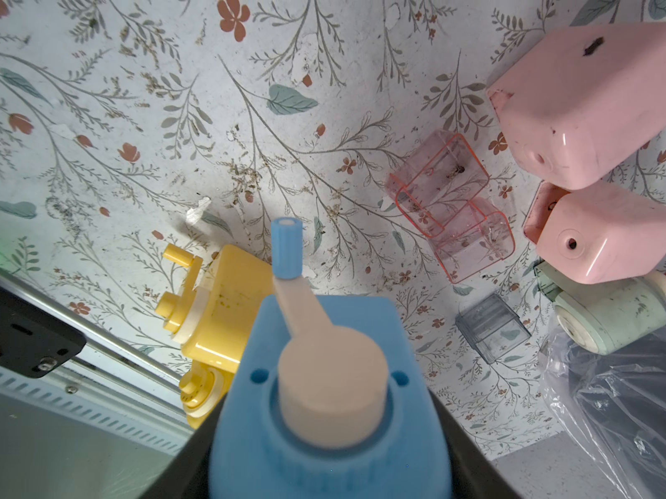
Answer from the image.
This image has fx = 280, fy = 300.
Out of point (x=520, y=445) and point (x=458, y=71), the one further from the camera is point (x=520, y=445).
Between point (x=615, y=144) and point (x=411, y=200), the object deeper in the scene is point (x=411, y=200).
Of point (x=68, y=305) and point (x=209, y=119), the lower depth value goes to point (x=209, y=119).
Seen from the camera, point (x=529, y=237) lies at a depth of 27 centimetres.
A string stretched from point (x=529, y=237) to point (x=615, y=144) would measure 14 centimetres.
